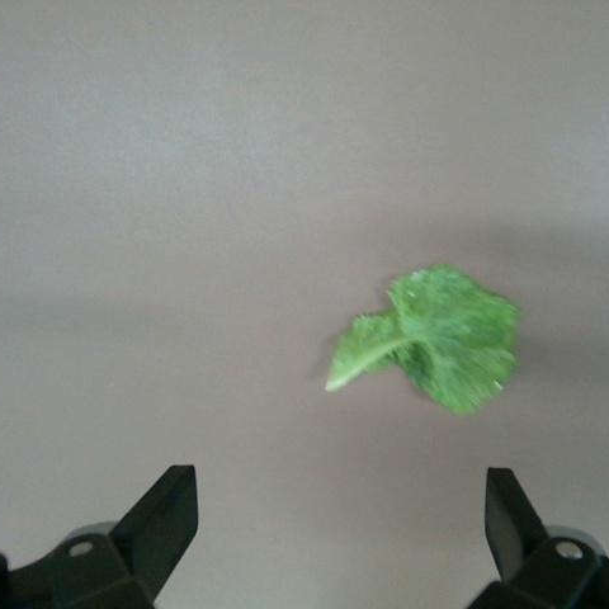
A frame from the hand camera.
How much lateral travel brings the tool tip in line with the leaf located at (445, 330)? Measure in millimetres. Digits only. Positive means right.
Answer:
74
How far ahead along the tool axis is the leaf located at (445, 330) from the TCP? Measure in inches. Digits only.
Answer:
10.4
